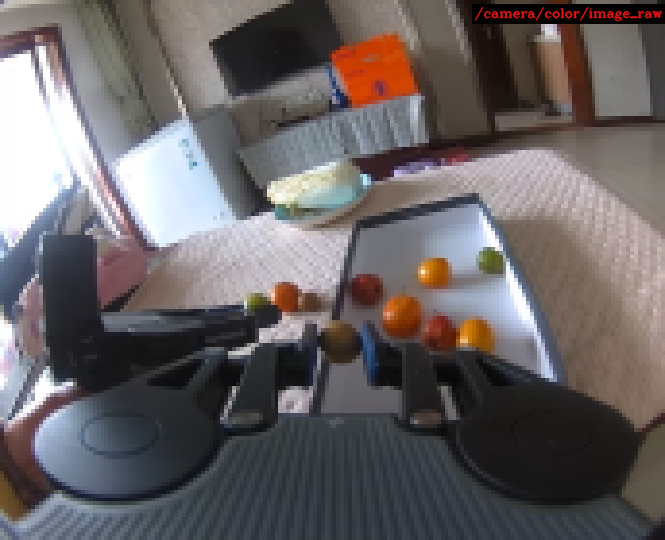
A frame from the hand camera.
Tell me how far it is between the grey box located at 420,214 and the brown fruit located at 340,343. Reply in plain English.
The estimated distance from the brown fruit located at 340,343 to the grey box located at 420,214 is 307 mm.
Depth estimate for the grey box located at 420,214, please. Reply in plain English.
In camera coordinates, the grey box located at 420,214 has a depth of 399 mm.
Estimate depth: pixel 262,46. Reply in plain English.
Pixel 262,46 sits 1759 mm from the camera.
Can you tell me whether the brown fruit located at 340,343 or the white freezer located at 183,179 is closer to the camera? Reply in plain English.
Between the brown fruit located at 340,343 and the white freezer located at 183,179, the one that comes first in depth is the brown fruit.
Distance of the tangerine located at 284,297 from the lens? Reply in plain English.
The camera depth at the tangerine located at 284,297 is 357 mm.
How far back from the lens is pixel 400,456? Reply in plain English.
From where the picture was taken, pixel 400,456 is about 45 mm away.
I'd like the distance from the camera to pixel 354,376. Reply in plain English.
Seen from the camera, pixel 354,376 lies at a depth of 253 mm.
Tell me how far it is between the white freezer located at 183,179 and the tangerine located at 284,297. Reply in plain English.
The distance separating the white freezer located at 183,179 and the tangerine located at 284,297 is roughly 1821 mm.
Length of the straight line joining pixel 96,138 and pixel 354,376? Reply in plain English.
The Euclidean distance from pixel 96,138 to pixel 354,376 measures 2610 mm.
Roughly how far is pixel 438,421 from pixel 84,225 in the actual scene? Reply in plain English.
A straight line from pixel 438,421 to pixel 84,225 would be 1557 mm long.
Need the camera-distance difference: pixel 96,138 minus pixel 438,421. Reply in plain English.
How much farther pixel 96,138 is than pixel 438,421 from the camera: 1684 mm.
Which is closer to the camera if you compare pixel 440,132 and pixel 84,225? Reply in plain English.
Looking at pixel 440,132 and pixel 84,225, what sits nearer the lens is pixel 84,225.
